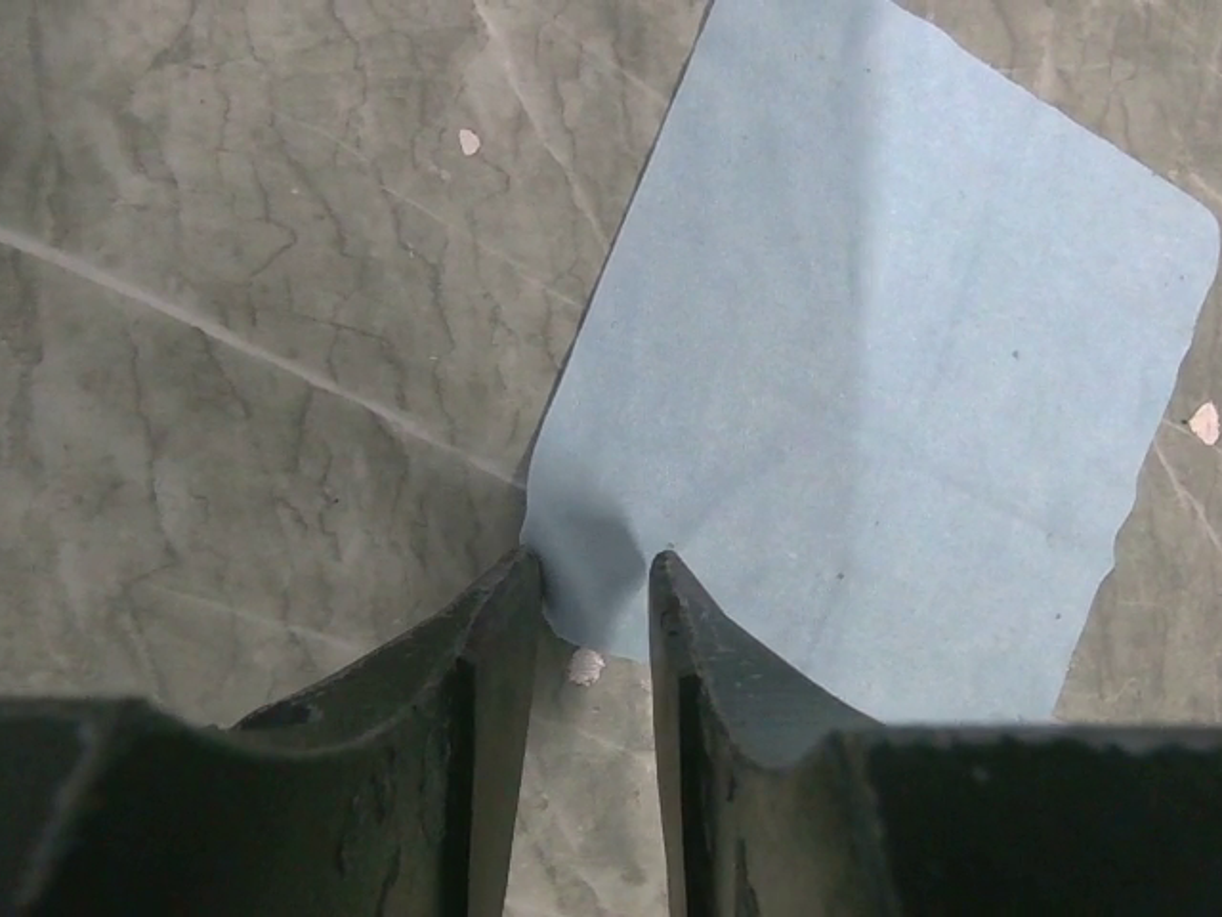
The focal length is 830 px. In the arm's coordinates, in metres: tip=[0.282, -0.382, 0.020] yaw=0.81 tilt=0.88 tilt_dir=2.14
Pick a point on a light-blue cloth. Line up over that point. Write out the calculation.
Light-blue cloth: at (860, 402)
Spot straight below the gripper: (581, 554)
Error right in the picture ≈ 0.059 m
Error up in the picture ≈ 0.030 m
Picture right, in the arm's axes = (cos(yaw), sin(yaw)) = (cos(0.81), sin(0.81)) = (0.689, 0.724)
Picture up, in the arm's axes = (-sin(yaw), cos(yaw)) = (-0.724, 0.689)
Move = error right * picture right + error up * picture up = 0.059 * (0.689, 0.724) + 0.030 * (-0.724, 0.689) = (0.019, 0.063) m
Target = tip + move = (0.282, -0.382) + (0.019, 0.063) = (0.301, -0.319) m
Length of the move = sqrt(0.019^2 + 0.063^2) = 0.066 m
Lined up already (within 0.02 m)? 0.066 >= 0.02, so no
